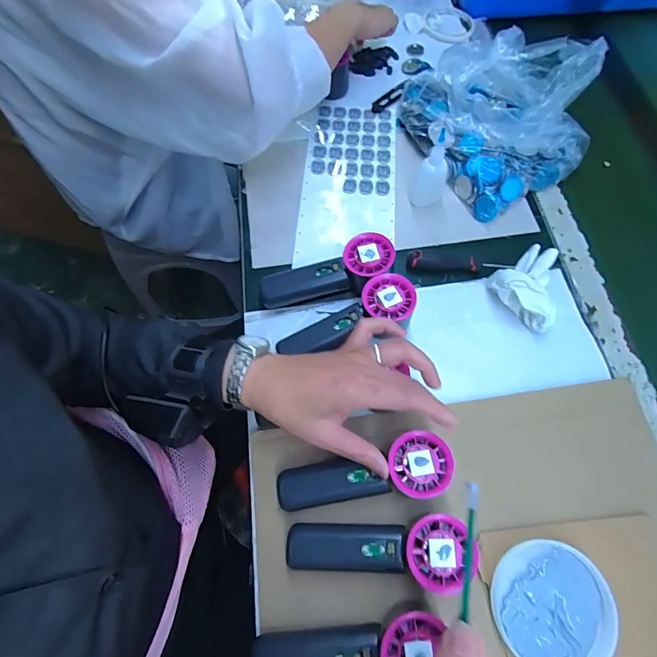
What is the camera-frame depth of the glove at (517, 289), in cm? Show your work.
Edge pixels: (536, 244), (536, 333)
Physical span across the line of sight: about 10.4 cm
Span in the image = 333 - 244 = 89 px
Focal length: about 380 px
Depth = focal length * physical span / span in the image = 380 * 10.4 / 89 = 44.4 cm
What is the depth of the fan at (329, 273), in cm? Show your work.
Edge pixels: (264, 307), (394, 248)
Physical span across the line of sight: about 16.4 cm
Span in the image = sqrt((394 - 264)^2 + (307 - 248)^2) = 143 px
Depth = focal length * physical span / span in the image = 380 * 16.4 / 143 = 43.6 cm
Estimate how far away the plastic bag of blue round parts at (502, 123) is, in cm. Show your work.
Edge pixels: (446, 178), (608, 45)
Physical span across the line of sight: about 28.5 cm
Span in the image = sqrt((608 - 446)^2 + (178 - 45)^2) = 210 px
Depth = focal length * physical span / span in the image = 380 * 28.5 / 210 = 51.6 cm
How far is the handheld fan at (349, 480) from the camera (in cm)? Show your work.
Edge pixels: (277, 478), (454, 461)
Physical span across the line of sight: about 16.5 cm
Span in the image = sqrt((454 - 277)^2 + (478 - 461)^2) = 178 px
Depth = focal length * physical span / span in the image = 380 * 16.5 / 178 = 35.2 cm
